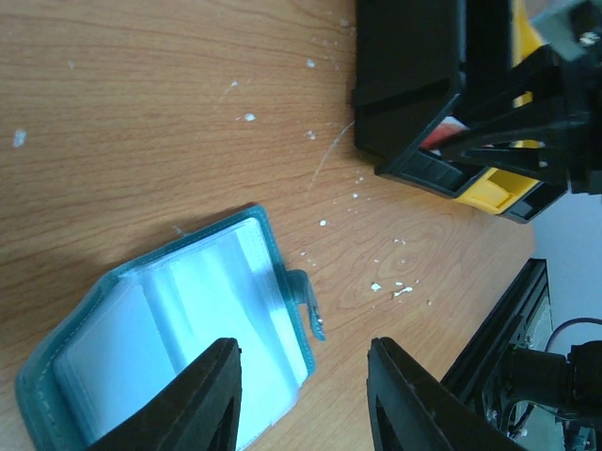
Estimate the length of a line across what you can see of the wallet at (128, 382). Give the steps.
Actual span ≈ 12.6 cm
Opposite edges: (28, 430), (314, 294)
Span in the image = √((314 − 28)² + (430 − 294)²) = 317 px
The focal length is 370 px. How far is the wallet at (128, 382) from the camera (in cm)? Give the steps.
Distance = focal length × actual span ÷ span in the image = 370 × 12.6 ÷ 317 = 14.7 cm
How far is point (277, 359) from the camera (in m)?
0.18
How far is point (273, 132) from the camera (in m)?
0.21
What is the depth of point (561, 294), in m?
0.69
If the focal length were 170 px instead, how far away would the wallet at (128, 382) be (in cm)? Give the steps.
Distance = focal length × actual span ÷ span in the image = 170 × 12.6 ÷ 317 = 6.8 cm
